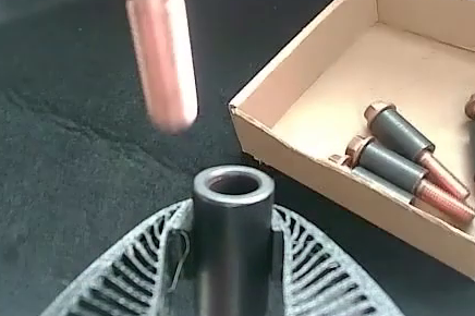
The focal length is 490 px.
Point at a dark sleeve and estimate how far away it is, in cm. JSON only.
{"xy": [233, 251], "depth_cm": 11.8}
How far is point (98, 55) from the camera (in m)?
0.410
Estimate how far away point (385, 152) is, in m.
0.270
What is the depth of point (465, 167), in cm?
27.7
